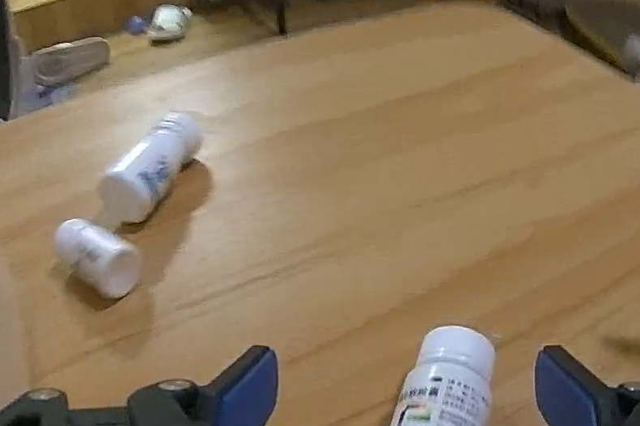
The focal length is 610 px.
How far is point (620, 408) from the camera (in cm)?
10.7
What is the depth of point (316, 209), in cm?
31.9
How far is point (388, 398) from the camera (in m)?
0.229
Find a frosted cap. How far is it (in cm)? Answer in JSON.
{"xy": [448, 343], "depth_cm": 21.8}
